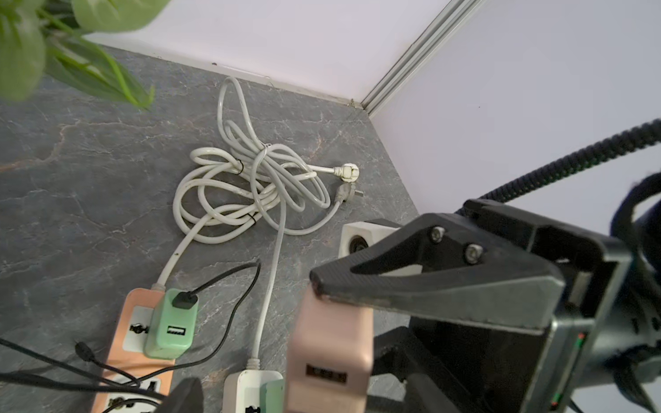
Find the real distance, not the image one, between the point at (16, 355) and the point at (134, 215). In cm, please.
14.0cm.

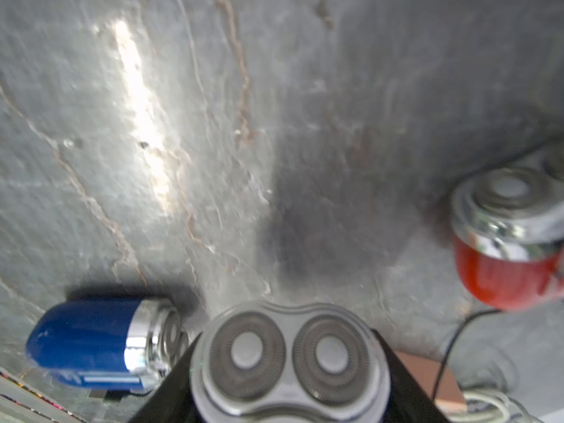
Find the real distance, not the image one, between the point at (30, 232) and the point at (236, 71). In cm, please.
11.4cm.

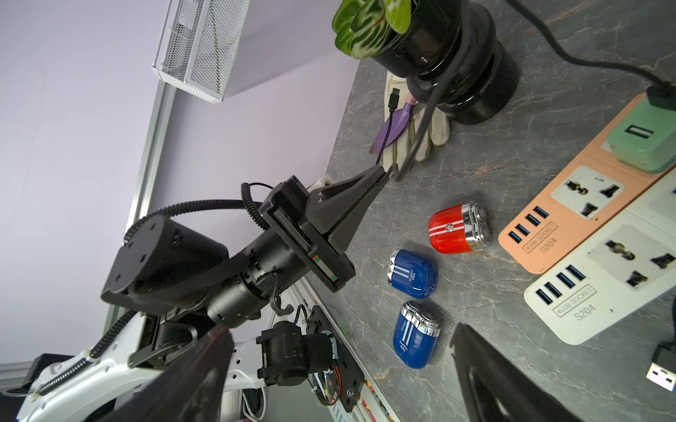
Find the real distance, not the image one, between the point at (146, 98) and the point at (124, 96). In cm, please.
3.4cm.

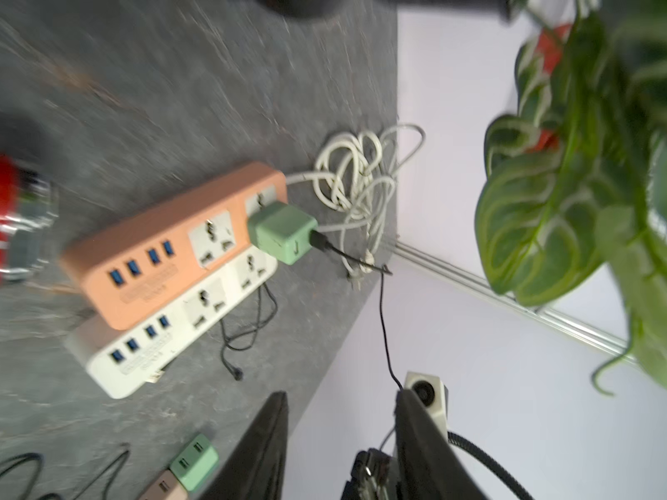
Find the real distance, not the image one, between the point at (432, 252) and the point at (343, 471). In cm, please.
57.6cm.

